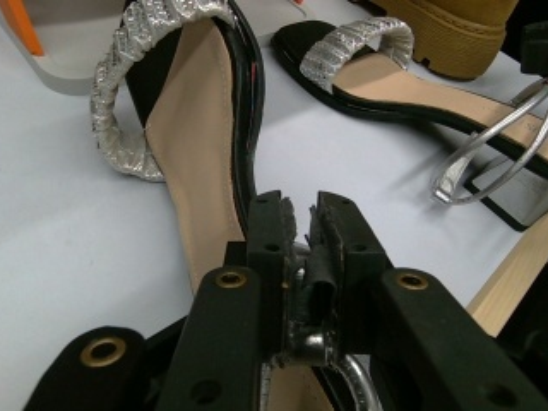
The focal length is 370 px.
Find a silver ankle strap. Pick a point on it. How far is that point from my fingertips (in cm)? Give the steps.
Where the fingertips would meet: pixel (300, 230), depth: about 11.4 cm
Silver ankle strap: pixel (547, 88), depth: about 21.3 cm
Ahead = object depth - fingertip depth = 21.3 - 11.4 = 9.9 cm
Right of the fingertips: about 15.1 cm
Down from the fingertips: about -7.6 cm
Straight-line distance = sqrt(ahead^2 + right^2 + down^2) = sqrt(9.9^2 + 15.1^2 + (-7.6)^2) = 19.6 cm
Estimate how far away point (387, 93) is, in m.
0.283
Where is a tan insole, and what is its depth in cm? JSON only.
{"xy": [370, 79], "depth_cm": 29.3}
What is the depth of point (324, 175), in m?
0.240
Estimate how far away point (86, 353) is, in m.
0.058
